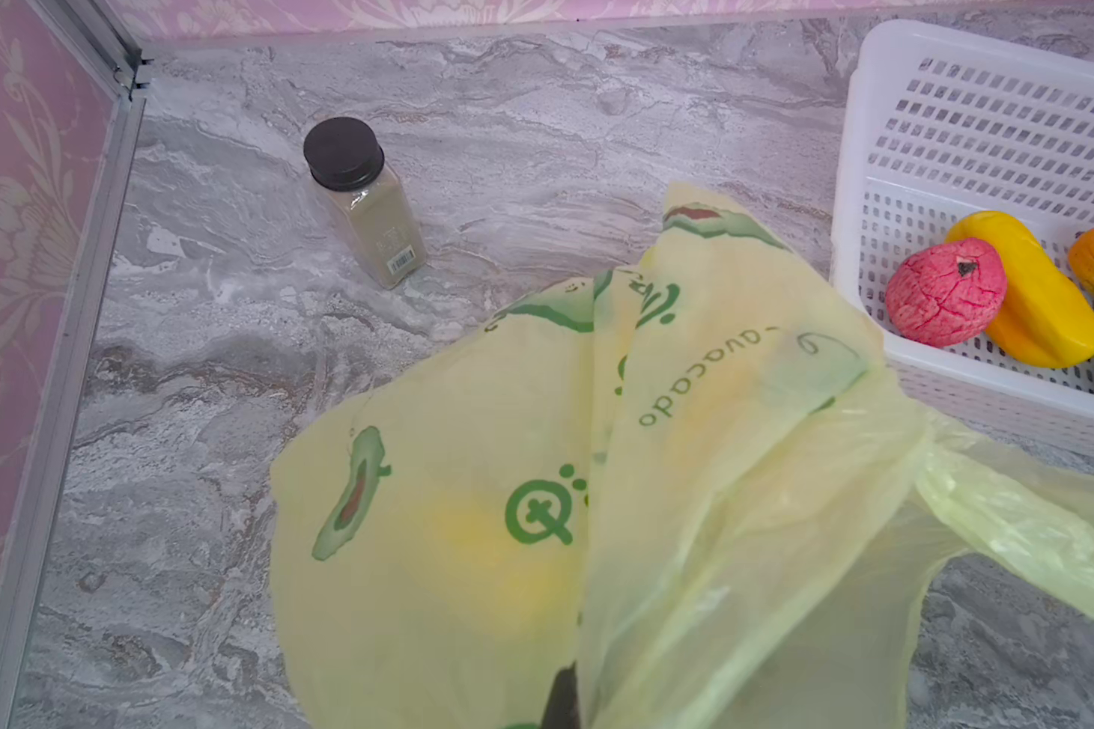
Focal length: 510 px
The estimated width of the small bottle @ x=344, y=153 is 4.4 cm.
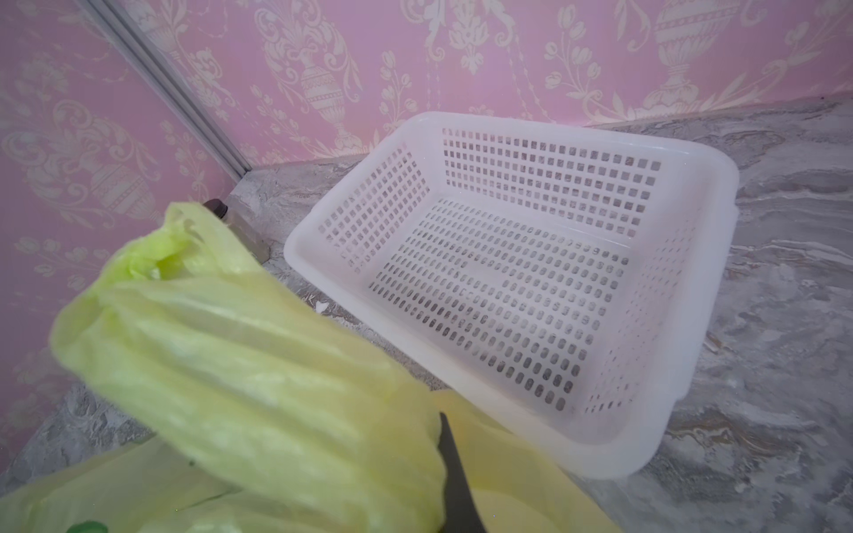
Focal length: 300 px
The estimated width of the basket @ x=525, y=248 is 36.8 cm.
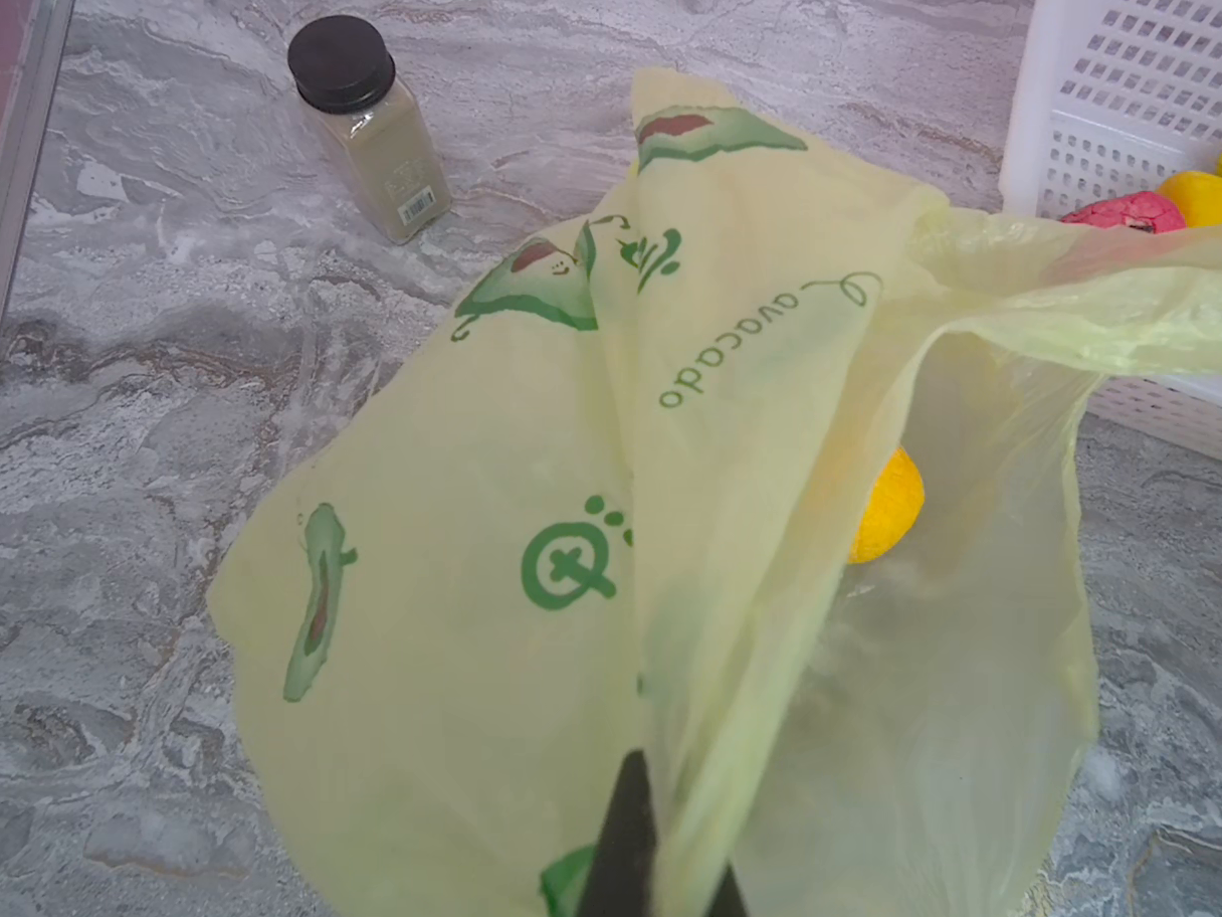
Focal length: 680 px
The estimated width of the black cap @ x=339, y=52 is 4.1 cm.
